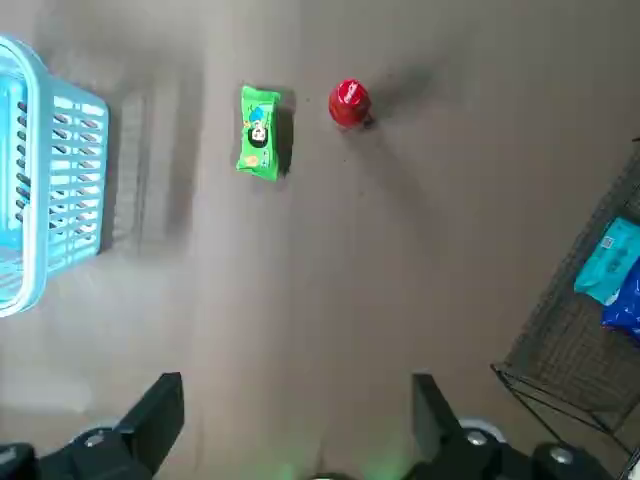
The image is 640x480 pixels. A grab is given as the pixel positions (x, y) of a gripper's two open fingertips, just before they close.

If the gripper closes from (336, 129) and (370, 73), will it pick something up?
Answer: Yes

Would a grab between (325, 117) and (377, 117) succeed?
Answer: No

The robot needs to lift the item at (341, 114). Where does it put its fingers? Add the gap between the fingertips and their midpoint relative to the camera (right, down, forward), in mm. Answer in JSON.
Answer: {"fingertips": [[325, 104], [377, 105]], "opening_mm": 56, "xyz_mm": [33, -149, 420]}

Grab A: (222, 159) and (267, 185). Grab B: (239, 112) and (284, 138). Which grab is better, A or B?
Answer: B

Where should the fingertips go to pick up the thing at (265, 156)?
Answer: [[240, 132], [284, 136]]

